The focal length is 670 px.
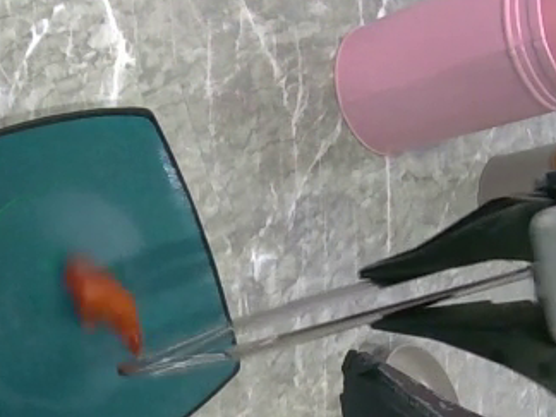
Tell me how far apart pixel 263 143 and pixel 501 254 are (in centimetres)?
23.1

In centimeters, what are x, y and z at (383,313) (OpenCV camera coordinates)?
(5.2, 5.3, 34.3)

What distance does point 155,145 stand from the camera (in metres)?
0.388

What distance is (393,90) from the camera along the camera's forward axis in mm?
511

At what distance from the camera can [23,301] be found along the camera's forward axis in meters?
0.326

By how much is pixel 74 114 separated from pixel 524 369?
9.76 inches

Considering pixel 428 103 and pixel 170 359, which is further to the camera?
pixel 428 103

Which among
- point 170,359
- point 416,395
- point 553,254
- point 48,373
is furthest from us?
point 170,359

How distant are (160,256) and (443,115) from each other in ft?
0.775

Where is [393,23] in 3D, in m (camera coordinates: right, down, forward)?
(0.081, -0.133, 0.522)

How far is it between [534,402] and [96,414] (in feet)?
1.648

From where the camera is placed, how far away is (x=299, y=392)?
0.471 metres

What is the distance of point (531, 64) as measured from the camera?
447 millimetres

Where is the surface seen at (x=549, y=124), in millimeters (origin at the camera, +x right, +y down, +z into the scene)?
(287, -87, 782)

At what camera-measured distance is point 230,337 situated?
408 millimetres

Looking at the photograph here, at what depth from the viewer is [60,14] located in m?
0.383

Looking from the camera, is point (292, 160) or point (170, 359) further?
point (292, 160)

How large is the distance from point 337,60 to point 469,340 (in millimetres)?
299

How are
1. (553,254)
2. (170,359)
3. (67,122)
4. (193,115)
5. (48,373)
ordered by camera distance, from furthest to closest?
(193,115), (170,359), (67,122), (48,373), (553,254)

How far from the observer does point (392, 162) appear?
57.9 centimetres

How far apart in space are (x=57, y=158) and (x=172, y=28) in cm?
13.6

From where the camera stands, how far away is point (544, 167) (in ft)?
2.063

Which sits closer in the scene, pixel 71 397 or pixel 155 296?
pixel 71 397
